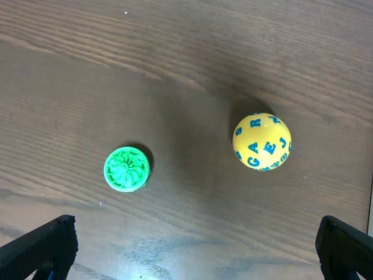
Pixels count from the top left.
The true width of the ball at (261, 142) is 6 centimetres.
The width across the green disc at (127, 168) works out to 5 centimetres.
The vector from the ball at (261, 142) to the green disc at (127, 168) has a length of 15 centimetres.
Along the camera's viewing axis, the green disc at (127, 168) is 29 centimetres out.
